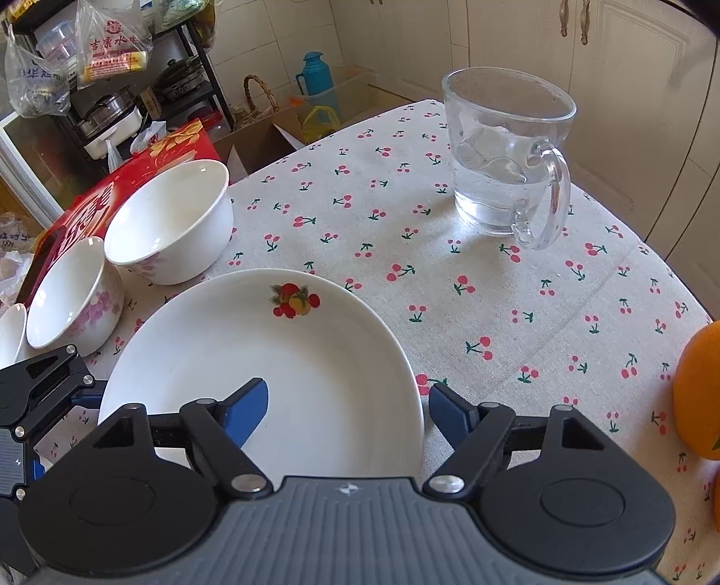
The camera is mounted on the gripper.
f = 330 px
From where this photo was taken, how far away is the point at (532, 254) in mm? -> Seen from the camera, the point at (532, 254) lies at a depth of 201 millimeters.
Estimate the extra distance from the camera to the point at (111, 68) compared with the point at (175, 300). Use mm. -> The difference in camera distance, the point at (111, 68) minus the point at (175, 300), is 467 millimeters.
Camera distance of the point at (340, 23) in mm? -> The point at (340, 23) has a depth from the camera of 1204 millimeters.
Tell me how far into the scene the point at (252, 325) sits, measured from the camera. Use mm. -> Along the camera's viewing axis, the point at (252, 325) is 198 millimeters out.
